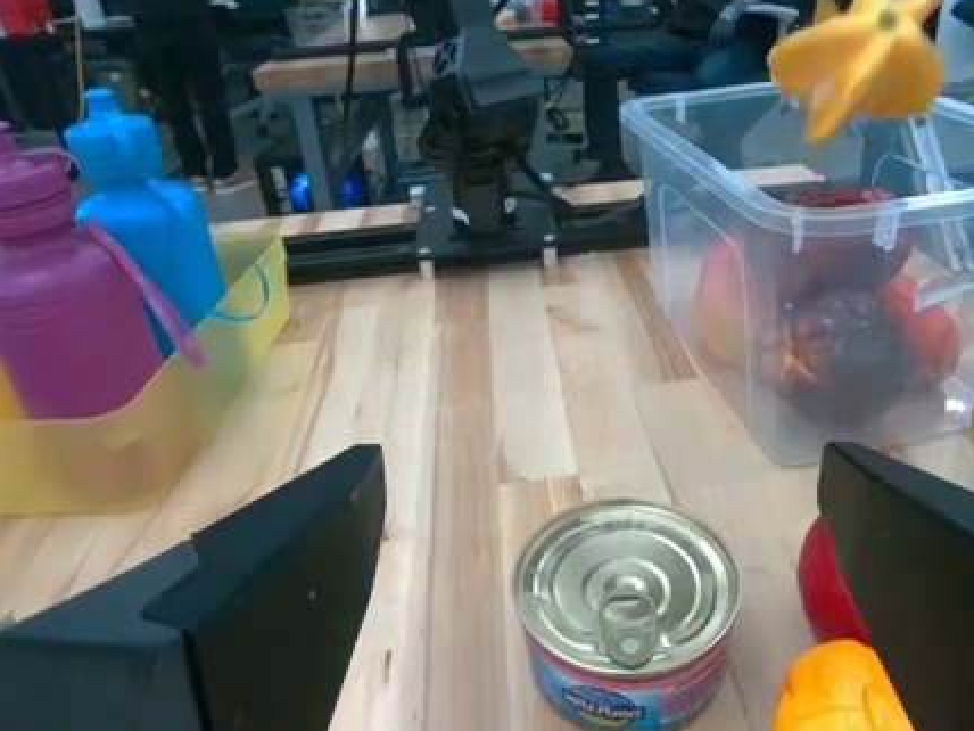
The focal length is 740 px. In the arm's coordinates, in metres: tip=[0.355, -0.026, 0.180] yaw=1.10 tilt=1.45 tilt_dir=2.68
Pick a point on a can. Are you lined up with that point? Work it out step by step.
Can: pixel (629, 606)
Spot straight below the gripper: below the picture
Gap right in the picture ≈ 0.005 m
Gap up in the picture ≈ 0.108 m
Picture right, in the arm's axes = (cos(yaw), sin(yaw)) = (cos(1.10), sin(1.10)) = (0.454, 0.891)
Picture up, in the arm's axes = (-sin(yaw), cos(yaw)) = (-0.891, 0.454)
Move = gap right * picture right + gap up * picture up = 0.005 * (0.454, 0.891) + 0.108 * (-0.891, 0.454) = (-0.094, 0.053) m
New position = tip + move = (0.355, -0.026) + (-0.094, 0.053) = (0.261, 0.027) m
Distance to move = sqrt((-0.094)^2 + 0.053^2) = 0.108 m
Lined up (within 0.02 m)? 0.108 >= 0.02, so no
